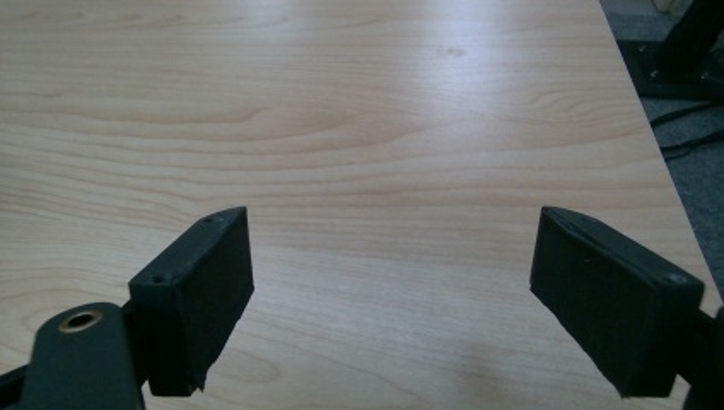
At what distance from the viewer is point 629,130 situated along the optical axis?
17.9cm

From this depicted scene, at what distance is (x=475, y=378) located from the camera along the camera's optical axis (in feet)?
0.399

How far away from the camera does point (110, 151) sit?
0.647 feet

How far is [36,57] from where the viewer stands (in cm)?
25.8

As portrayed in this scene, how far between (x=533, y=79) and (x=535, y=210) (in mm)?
90

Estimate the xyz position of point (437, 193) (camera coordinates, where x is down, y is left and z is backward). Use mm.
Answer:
(-5, -34, -166)

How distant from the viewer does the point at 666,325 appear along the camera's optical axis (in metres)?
0.062

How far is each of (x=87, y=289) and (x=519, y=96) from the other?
0.731ft

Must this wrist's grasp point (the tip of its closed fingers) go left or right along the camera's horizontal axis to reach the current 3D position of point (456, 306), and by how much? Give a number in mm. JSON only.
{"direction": "right", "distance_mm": 26}

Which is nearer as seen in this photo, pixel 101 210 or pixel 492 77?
pixel 101 210

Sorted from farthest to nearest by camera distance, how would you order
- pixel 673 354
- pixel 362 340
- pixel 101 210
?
pixel 101 210 → pixel 362 340 → pixel 673 354

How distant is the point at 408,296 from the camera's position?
0.459 ft

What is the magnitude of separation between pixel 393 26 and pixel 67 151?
0.208 metres

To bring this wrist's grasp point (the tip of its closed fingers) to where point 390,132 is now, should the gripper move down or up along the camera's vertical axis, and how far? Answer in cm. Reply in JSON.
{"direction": "up", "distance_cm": 4.3}

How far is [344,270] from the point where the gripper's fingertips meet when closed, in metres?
0.044

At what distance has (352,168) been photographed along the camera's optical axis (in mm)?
178

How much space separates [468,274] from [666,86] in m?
1.422

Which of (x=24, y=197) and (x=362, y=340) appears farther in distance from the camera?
(x=24, y=197)

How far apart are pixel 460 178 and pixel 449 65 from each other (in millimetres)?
86

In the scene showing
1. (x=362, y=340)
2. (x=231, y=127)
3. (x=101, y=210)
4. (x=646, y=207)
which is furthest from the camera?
(x=231, y=127)

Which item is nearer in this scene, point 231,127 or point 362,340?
point 362,340

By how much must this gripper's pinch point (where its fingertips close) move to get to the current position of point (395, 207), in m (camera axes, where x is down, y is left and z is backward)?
(-0.005, -0.006, -0.051)

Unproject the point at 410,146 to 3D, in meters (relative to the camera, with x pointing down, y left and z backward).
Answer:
(-0.029, -0.024, -0.183)

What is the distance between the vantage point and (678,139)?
107.6 cm

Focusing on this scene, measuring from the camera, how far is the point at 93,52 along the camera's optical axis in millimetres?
257

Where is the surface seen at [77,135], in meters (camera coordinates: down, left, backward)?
(-0.039, 0.159, -0.206)

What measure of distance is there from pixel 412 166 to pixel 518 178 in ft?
0.157
